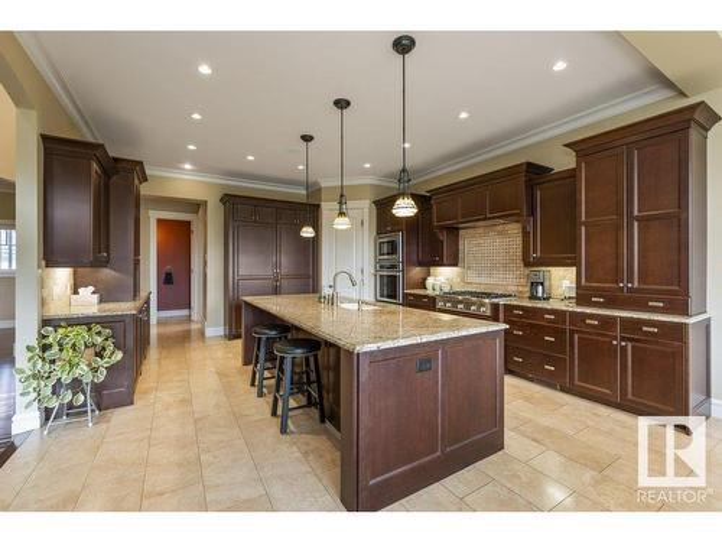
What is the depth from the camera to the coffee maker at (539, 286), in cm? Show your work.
Edge pixels: (539, 268), (539, 300)
Actual size across the view ≈ 36.1 cm
Apparent size = 300 - 268 = 32 px
Focal length ≈ 340 px
Distance = focal length · actual size / apparent size = 340 · 36.1 / 32 = 383.6 cm
